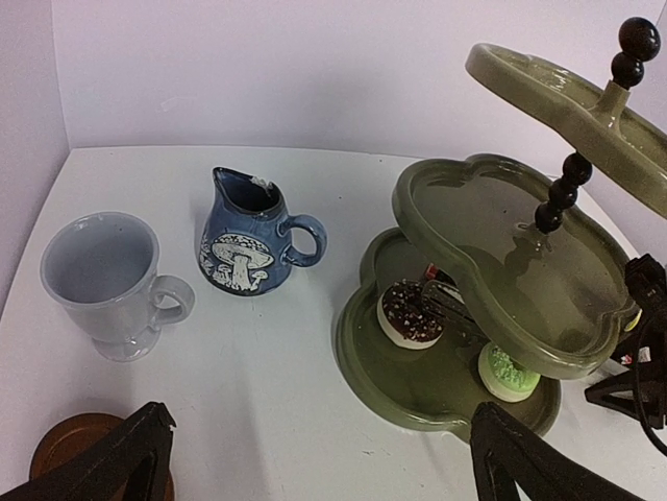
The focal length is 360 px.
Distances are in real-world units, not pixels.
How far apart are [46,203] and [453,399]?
19.53 inches

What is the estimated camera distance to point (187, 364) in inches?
10.33

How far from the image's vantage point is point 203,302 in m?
0.31

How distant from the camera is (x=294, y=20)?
1.325ft

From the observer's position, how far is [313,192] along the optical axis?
0.46 metres

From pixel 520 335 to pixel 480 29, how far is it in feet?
1.64

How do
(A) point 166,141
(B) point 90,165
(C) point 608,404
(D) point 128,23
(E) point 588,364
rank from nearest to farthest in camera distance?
(E) point 588,364 < (C) point 608,404 < (D) point 128,23 < (B) point 90,165 < (A) point 166,141

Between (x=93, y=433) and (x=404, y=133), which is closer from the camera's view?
(x=93, y=433)

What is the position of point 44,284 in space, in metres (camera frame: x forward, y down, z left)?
(0.177, 0.026, 0.179)

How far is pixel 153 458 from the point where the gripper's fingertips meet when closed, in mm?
50

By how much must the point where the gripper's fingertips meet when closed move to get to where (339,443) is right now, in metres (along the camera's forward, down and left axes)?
(0.151, 0.100, -0.012)

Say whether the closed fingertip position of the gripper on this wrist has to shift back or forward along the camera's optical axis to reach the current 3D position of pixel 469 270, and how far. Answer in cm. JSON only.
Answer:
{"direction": "forward", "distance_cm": 11.4}

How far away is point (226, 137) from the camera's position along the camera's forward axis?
511mm

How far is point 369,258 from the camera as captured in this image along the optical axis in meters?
0.38

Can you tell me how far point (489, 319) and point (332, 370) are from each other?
5.87 inches

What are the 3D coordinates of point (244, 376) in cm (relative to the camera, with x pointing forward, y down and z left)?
(26.8, 10.6, 6.4)

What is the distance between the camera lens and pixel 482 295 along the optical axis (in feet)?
0.64

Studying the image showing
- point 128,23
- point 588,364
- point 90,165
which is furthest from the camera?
point 90,165

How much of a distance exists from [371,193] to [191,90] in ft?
0.96

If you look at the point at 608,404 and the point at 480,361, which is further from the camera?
the point at 480,361

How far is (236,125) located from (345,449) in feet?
1.47

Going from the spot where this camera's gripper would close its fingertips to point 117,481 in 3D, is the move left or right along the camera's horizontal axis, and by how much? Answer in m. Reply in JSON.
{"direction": "left", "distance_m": 0.048}

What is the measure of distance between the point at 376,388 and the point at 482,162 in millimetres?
230

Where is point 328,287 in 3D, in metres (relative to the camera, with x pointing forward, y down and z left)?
(0.354, 0.043, -0.005)

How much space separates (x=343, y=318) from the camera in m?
0.32

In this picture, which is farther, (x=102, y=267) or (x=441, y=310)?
(x=441, y=310)

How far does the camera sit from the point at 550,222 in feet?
0.77
